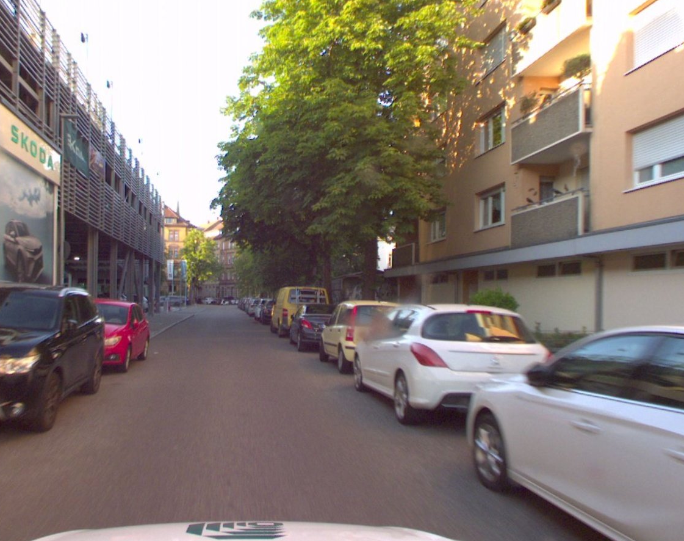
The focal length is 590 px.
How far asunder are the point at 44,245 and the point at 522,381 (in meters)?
15.2

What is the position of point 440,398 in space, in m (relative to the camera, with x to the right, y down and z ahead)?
(1.04, 1.43, 6.96)

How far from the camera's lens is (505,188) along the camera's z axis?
2213 centimetres

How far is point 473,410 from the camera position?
17.9ft

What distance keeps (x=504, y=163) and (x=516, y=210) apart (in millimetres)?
1875

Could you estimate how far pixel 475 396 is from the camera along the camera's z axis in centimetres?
535

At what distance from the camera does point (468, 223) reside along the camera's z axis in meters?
24.5

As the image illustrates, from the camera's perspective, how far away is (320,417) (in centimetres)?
741

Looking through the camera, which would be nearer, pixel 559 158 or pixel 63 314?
pixel 63 314

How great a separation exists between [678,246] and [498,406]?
36.1ft

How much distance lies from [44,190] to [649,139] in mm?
15551

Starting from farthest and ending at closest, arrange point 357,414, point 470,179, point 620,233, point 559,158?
point 470,179 > point 559,158 > point 620,233 > point 357,414

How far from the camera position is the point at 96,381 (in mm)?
8806

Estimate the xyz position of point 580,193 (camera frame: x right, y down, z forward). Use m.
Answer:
(6.89, -2.22, 19.70)

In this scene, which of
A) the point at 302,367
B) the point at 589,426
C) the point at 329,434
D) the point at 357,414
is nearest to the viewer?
the point at 589,426

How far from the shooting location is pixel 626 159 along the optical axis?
619 inches

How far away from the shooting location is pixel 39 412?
5939 mm

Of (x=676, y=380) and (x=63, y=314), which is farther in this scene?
(x=63, y=314)

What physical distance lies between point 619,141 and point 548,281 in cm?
457

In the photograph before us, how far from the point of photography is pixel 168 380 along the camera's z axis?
397 inches

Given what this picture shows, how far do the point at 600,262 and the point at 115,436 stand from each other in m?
13.7

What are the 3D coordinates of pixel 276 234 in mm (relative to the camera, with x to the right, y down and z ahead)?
(-4725, -2376, 40133)

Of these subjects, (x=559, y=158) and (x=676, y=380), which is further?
(x=559, y=158)
